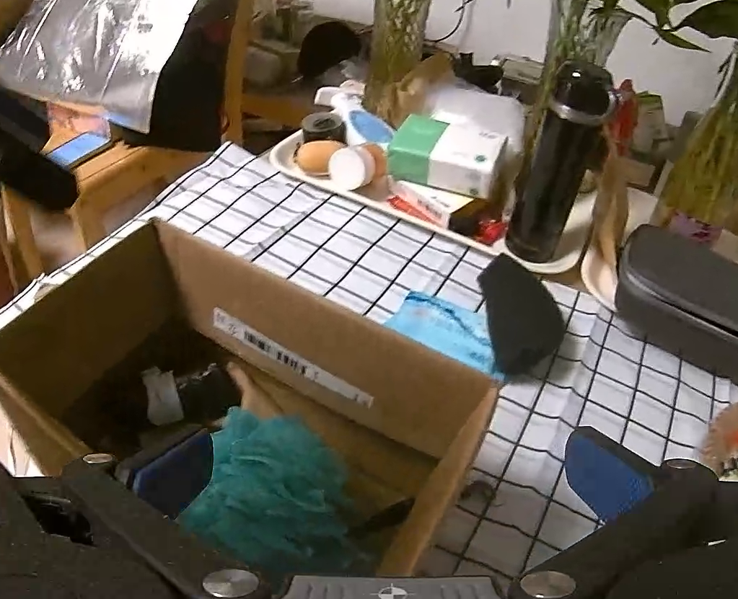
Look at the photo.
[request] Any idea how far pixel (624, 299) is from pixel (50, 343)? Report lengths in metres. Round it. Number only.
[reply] 0.51
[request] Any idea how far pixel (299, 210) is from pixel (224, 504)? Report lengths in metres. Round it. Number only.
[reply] 0.43
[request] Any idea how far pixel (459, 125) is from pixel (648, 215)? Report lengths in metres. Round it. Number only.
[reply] 0.31
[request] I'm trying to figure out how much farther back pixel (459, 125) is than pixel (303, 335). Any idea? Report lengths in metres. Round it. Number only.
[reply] 0.34
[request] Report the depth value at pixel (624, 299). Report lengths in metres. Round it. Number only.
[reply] 0.52
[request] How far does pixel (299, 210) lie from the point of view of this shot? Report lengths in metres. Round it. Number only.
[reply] 0.65
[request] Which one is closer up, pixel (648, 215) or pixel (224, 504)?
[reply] pixel (224, 504)
